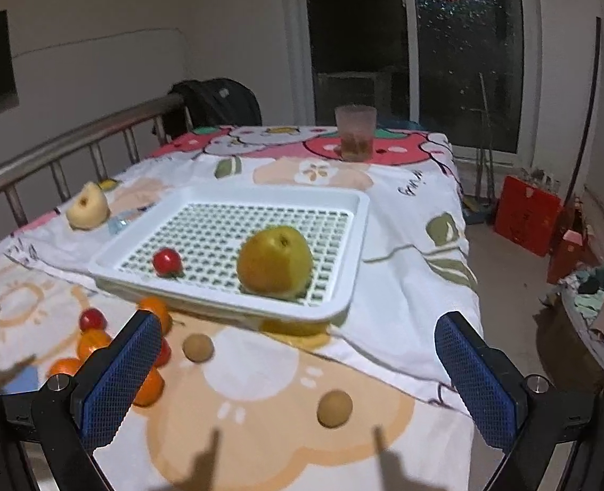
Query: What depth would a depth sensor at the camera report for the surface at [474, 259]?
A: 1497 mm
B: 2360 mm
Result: A: 1497 mm
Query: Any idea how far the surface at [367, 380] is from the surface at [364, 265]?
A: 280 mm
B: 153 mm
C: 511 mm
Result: B: 153 mm
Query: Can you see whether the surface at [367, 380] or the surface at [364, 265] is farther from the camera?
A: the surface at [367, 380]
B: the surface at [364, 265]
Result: B: the surface at [364, 265]
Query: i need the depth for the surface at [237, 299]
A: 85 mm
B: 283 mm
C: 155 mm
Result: B: 283 mm
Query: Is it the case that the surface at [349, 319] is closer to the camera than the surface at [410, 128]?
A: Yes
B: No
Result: A: Yes
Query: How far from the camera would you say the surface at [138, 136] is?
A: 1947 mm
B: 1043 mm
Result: A: 1947 mm
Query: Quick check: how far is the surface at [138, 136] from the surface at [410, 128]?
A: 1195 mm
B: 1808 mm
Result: B: 1808 mm
